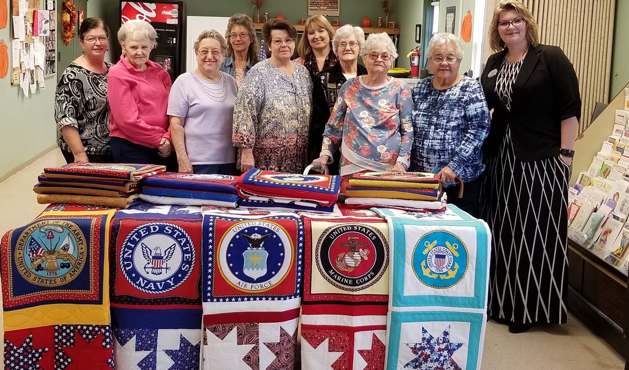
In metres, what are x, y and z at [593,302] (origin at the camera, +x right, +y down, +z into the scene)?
(1.40, 0.59, 3.51)

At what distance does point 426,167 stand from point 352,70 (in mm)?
716

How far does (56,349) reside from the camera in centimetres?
245

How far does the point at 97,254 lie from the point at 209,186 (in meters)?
0.51

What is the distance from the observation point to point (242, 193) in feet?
8.97

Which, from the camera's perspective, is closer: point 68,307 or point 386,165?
point 68,307

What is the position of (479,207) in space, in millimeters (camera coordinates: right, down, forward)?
(865, 119, 3646)

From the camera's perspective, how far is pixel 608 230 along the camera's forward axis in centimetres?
354

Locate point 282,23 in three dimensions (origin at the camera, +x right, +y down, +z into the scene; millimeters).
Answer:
(-162, -812, 3470)

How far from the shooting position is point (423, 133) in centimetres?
326

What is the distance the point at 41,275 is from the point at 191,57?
8.87 meters

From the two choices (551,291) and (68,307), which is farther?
(551,291)

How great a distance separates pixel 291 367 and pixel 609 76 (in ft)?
11.7

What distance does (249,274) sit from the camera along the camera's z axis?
2.50 meters

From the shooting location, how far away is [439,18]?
31.1ft

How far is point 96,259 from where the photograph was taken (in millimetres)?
2441

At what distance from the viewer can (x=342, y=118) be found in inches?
132

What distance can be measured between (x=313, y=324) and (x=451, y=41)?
146 cm

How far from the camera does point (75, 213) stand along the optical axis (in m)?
2.53

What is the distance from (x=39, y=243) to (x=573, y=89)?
242 cm

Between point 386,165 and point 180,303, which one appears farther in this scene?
point 386,165
